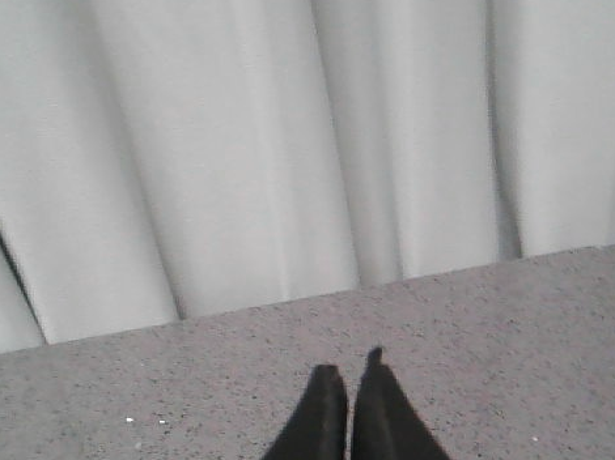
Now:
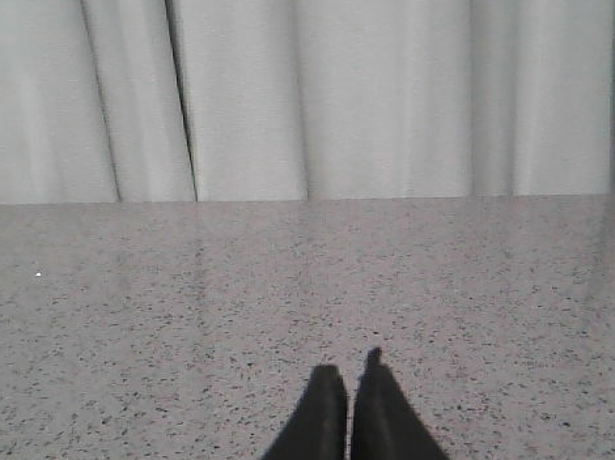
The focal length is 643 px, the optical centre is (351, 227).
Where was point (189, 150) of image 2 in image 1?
[23, 293]
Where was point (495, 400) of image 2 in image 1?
out of view
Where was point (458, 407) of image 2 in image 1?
out of view
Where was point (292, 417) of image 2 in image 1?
on the gripper
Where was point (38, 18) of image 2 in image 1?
out of view
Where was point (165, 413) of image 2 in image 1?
out of view
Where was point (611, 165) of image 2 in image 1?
[499, 228]
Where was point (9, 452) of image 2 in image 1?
out of view
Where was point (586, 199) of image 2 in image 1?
[478, 277]
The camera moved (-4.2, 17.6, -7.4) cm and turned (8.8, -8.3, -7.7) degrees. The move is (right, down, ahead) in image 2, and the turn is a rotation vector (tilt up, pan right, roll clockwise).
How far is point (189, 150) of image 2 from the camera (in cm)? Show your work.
Same point in image 1: (23, 293)
Lens distortion: small
Without the rotation = (23, 293) rotated by (-8.8, 8.3, 7.7) degrees = (115, 350)
Shift in y = 350 - 150 = 200 px
Pixels from centre = 350 - 227 = 123 px
Depth = (focal length * move down - pixels from centre * move ahead) / shift = (643 * 17.6 - 123 * (-7.4)) / 200 = (11316.8 - (-910.2)) / 200 = 12227 / 200 = 61.1 cm
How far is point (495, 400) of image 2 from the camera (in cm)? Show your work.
Same point in image 1: out of view, so can't triangulate
Estimated depth ~ 30.1 cm
